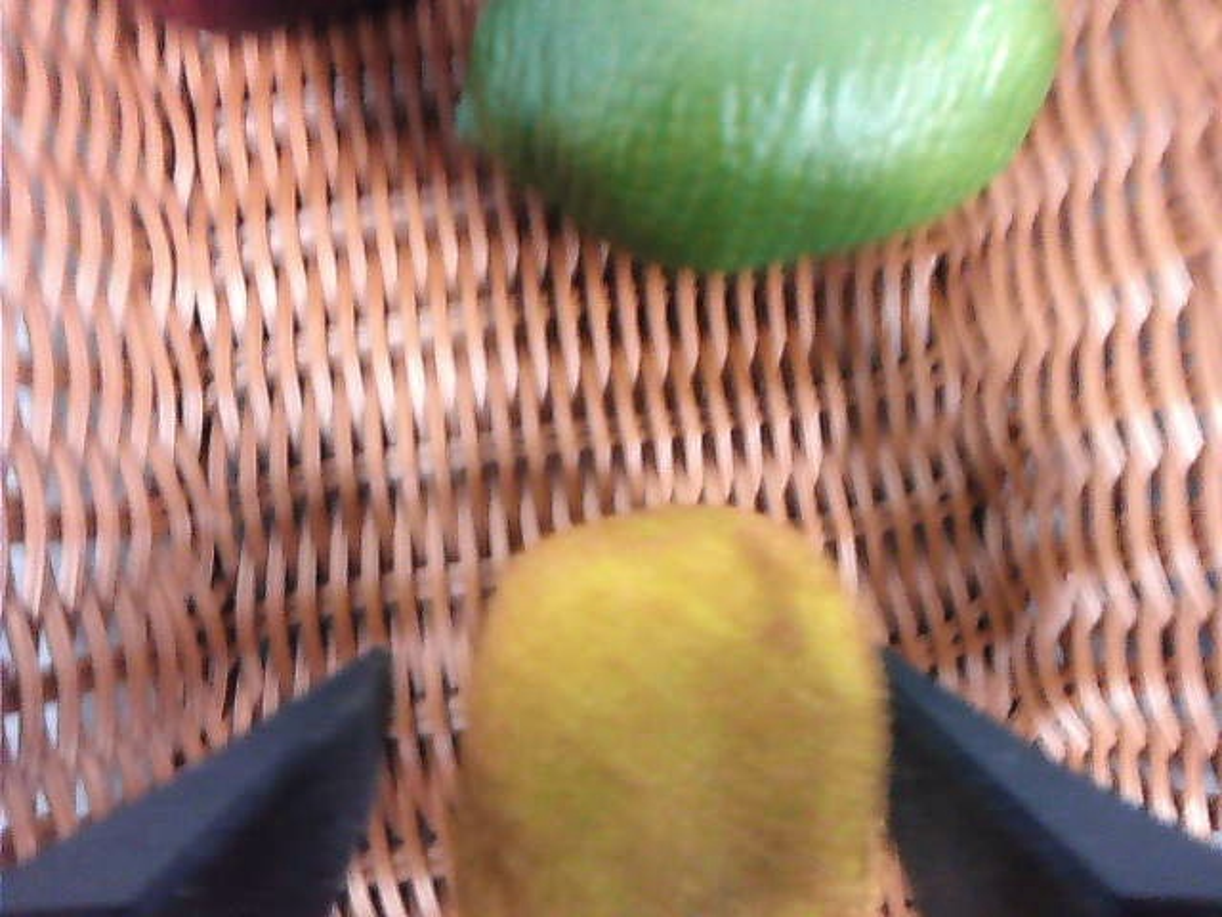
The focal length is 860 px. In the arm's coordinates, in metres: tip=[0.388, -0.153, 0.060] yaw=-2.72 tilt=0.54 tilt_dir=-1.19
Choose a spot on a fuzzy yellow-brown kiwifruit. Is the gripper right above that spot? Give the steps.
Fuzzy yellow-brown kiwifruit: pixel (671, 707)
Spot straight below the gripper: (632, 667)
Offset right in the picture ~ 0.004 m
Offset up in the picture ~ -0.003 m
Picture right, in the arm's axes = (cos(yaw), sin(yaw)) = (cos(-2.72), sin(-2.72)) = (-0.912, -0.409)
Picture up, in the arm's axes = (-sin(yaw), cos(yaw)) = (0.409, -0.912)
Move = offset right * picture right + offset up * picture up = 0.004 * (-0.912, -0.409) + (-0.003) * (0.409, -0.912) = (-0.005, 0.001) m
Target = tip + move = (0.388, -0.153) + (-0.005, 0.001) = (0.383, -0.152) m
Length of the move = sqrt((-0.005)**2 + 0.001**2) = 0.005 m
Lined up (within 0.02 m)? 0.005 < 0.02, so yes
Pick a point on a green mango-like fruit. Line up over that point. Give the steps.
Green mango-like fruit: pixel (764, 117)
Spot straight below the gripper: (632, 667)
Offset right in the picture ~ 0.016 m
Offset up in the picture ~ 0.067 m
Picture right, in the arm's axes = (cos(yaw), sin(yaw)) = (cos(-2.72), sin(-2.72)) = (-0.912, -0.409)
Picture up, in the arm's axes = (-sin(yaw), cos(yaw)) = (0.409, -0.912)
Move = offset right * picture right + offset up * picture up = 0.016 * (-0.912, -0.409) + 0.067 * (0.409, -0.912) = (0.013, -0.068) m
Target = tip + move = (0.388, -0.153) + (0.013, -0.068) = (0.401, -0.221) m
Length of the move = sqrt(0.013**2 + (-0.068)**2) = 0.069 m
Lined up already (within 0.02 m)? 0.069 >= 0.02, so no
